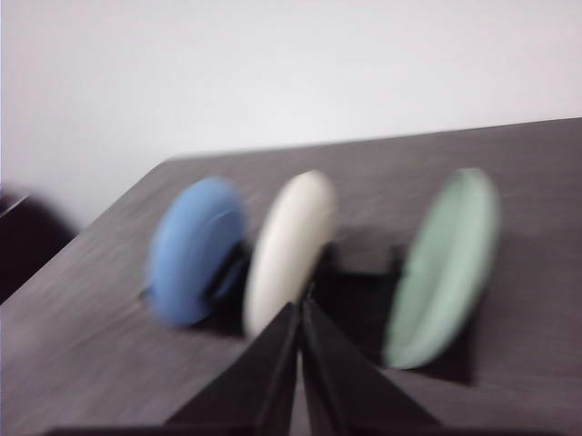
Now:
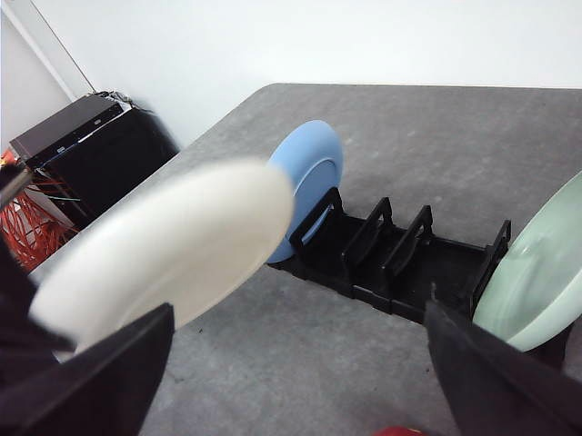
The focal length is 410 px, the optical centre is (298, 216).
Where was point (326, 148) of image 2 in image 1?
[224, 202]
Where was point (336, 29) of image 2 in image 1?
[226, 101]
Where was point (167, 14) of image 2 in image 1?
[56, 101]
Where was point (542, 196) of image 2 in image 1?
[425, 222]
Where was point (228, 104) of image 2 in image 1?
[130, 182]
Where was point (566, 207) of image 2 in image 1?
[441, 225]
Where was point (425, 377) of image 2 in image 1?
hidden
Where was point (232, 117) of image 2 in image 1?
[133, 193]
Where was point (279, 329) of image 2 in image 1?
hidden
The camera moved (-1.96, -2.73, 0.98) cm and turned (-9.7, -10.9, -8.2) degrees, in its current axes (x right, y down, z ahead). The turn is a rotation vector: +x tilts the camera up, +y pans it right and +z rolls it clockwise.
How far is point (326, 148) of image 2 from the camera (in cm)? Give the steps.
Match in image 1: (224, 202)
Lens distortion: small
Without the rotation = (224, 202) rotated by (9.7, 10.9, 8.2) degrees = (310, 127)
Shift in y = 127 − 148 = -21 px
Pixels from centre = 127 − 216 = -89 px
Depth = (focal length × move down − pixels from centre × move ahead) / shift = (410 × (-2.73) − (-89) × 0.98) / (-21) = (-1119.3 − (-87.22)) / (-21) = -1032.08 / (-21) = 49.1 cm
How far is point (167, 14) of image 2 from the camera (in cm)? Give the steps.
Match in image 1: (56, 101)
Lens distortion: small
Without the rotation = (56, 101) rotated by (9.7, 10.9, 8.2) degrees = (162, 7)
Shift in y = 7 − 14 = -7 px, too small to triangulate
Estimated depth ≈ 120.9 cm
